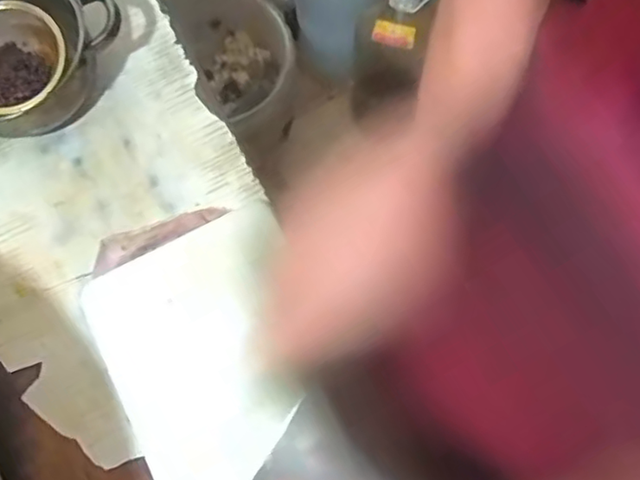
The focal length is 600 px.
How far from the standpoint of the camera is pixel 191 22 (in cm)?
119.7

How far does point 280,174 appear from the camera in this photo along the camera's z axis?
4.897 ft

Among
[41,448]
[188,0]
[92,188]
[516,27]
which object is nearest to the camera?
[516,27]

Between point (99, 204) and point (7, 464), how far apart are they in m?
0.246

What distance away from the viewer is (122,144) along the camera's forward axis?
2.006ft

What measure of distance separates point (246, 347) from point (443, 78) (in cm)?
30.8

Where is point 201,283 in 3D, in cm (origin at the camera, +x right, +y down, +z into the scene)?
(-11.2, 4.1, 57.0)

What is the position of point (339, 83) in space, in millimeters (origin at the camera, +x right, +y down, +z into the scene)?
(46, -377, 1464)

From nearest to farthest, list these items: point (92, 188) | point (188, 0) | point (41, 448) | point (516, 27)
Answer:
point (516, 27), point (41, 448), point (92, 188), point (188, 0)

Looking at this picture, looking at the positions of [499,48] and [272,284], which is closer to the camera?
[499,48]

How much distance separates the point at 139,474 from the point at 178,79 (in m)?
0.391

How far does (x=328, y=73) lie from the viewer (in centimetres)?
145.0

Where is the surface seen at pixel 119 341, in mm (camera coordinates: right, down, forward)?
(-186, 94, 555)

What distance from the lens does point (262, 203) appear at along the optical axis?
1.942 ft

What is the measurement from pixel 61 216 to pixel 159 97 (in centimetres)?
16.0

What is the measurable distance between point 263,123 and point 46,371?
2.276 feet

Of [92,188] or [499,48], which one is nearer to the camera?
[499,48]

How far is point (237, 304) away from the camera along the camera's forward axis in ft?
1.873

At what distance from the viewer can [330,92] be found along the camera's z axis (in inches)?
57.70

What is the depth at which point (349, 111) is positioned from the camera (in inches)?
58.56

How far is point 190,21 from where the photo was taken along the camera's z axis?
47.05 inches

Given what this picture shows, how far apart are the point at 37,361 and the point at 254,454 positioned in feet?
0.717

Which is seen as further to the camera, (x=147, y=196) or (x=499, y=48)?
(x=147, y=196)
